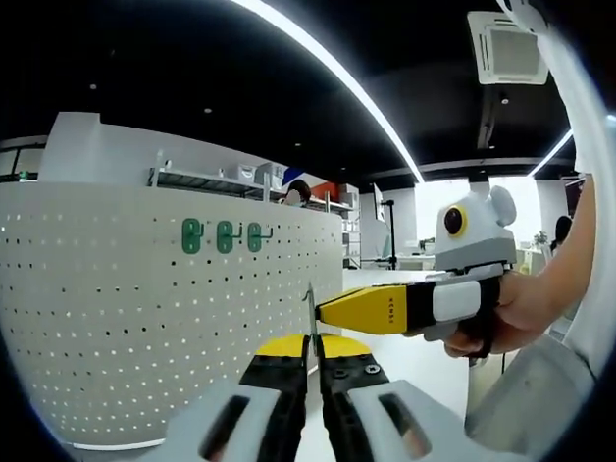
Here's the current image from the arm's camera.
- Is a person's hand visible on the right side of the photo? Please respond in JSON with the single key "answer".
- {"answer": "yes"}
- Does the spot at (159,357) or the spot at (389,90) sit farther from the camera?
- The spot at (389,90)
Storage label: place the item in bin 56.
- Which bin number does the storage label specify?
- Bin 56
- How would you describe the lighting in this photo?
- The room is brightly lit by long strip lights set against a dark ceiling.
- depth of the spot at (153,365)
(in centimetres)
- 16.4 cm
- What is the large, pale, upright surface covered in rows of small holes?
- It is a pegboard panel.
